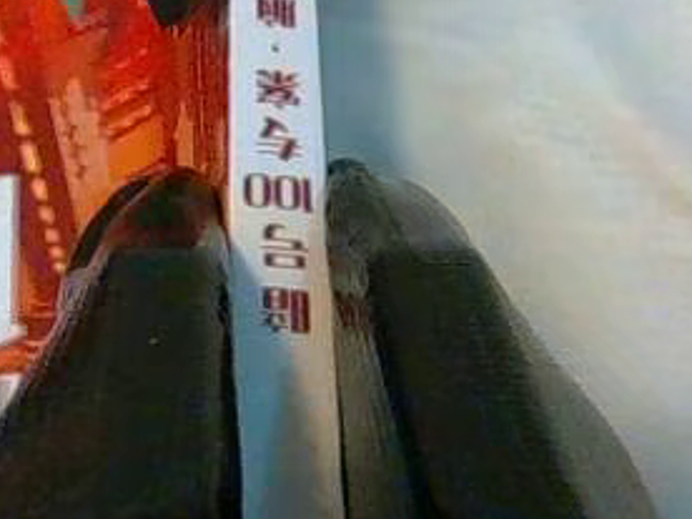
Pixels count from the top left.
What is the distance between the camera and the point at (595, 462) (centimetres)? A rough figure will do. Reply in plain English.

Its depth is about 7 cm.

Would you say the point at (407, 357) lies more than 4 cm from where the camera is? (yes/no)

Yes

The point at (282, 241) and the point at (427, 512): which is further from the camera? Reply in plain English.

The farther one is the point at (282, 241).

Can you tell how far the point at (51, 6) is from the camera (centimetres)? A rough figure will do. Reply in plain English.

Looks like 14 cm.

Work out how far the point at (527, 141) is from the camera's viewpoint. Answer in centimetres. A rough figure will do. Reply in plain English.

I'd estimate 13 cm.

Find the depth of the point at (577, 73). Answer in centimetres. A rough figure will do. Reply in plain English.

Roughly 13 cm from the viewpoint.

